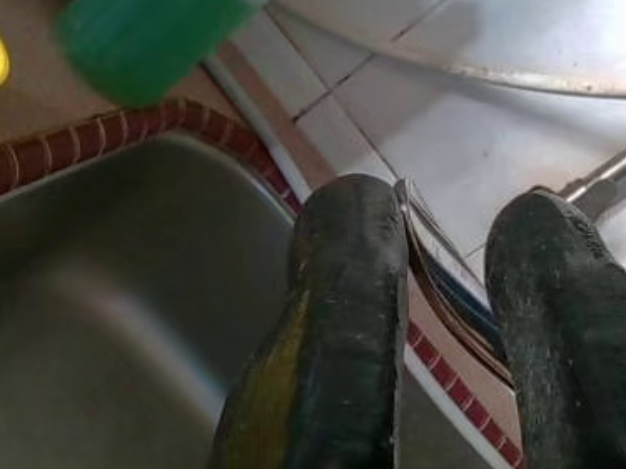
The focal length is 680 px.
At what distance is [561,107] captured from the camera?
44.7 centimetres

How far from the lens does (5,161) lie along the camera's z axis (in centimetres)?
25.8

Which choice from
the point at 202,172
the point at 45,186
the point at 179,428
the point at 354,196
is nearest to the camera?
the point at 354,196

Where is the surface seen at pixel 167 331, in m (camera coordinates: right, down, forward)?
(-0.094, 0.063, 0.467)

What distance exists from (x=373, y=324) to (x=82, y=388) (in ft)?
1.292

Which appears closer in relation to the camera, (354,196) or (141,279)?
(354,196)

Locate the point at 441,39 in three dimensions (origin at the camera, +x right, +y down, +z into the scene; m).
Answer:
(0.089, -0.136, 0.452)

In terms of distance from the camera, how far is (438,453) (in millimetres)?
454

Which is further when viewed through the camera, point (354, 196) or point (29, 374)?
point (29, 374)

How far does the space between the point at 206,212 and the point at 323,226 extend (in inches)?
13.32

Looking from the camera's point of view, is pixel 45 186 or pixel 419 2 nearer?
pixel 45 186

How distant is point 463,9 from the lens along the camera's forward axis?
0.441 metres

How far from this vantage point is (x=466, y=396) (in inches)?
18.18

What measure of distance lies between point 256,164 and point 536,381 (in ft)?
1.187

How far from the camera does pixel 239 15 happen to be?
0.310 metres

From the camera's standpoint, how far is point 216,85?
427mm

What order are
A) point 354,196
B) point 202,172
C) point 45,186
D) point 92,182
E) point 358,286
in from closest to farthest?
1. point 358,286
2. point 354,196
3. point 45,186
4. point 92,182
5. point 202,172

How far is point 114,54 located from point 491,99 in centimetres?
25.9

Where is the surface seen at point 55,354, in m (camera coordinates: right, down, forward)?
(-0.149, 0.069, 0.423)

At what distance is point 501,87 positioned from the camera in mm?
453

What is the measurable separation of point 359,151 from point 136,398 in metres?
0.223

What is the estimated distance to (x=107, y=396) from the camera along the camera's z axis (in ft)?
1.435

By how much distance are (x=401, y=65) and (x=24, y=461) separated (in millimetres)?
326
